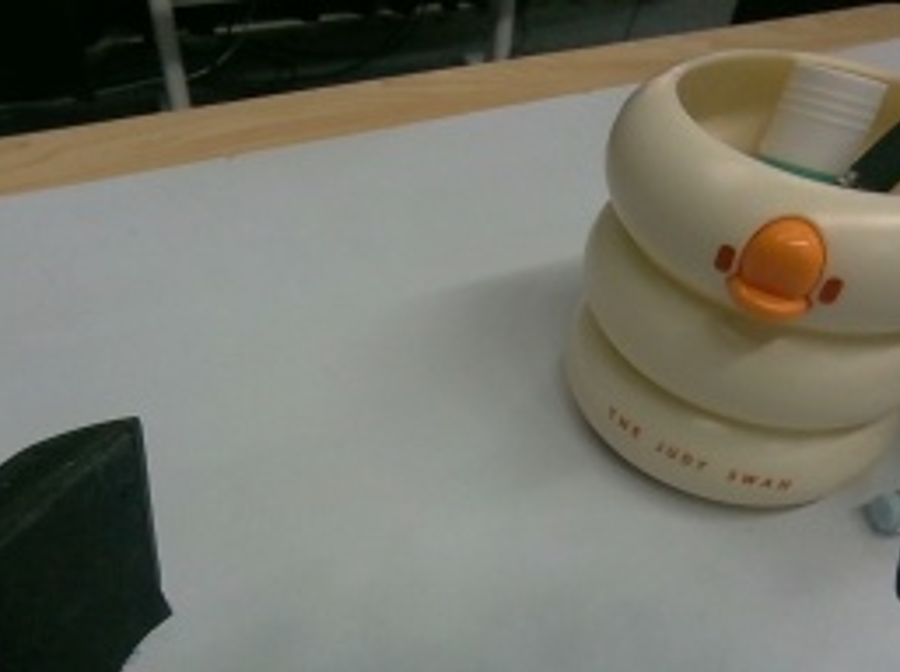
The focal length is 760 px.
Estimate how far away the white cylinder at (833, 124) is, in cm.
20.7
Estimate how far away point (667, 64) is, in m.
0.502
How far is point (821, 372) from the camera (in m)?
0.177
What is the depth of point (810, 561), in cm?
21.3
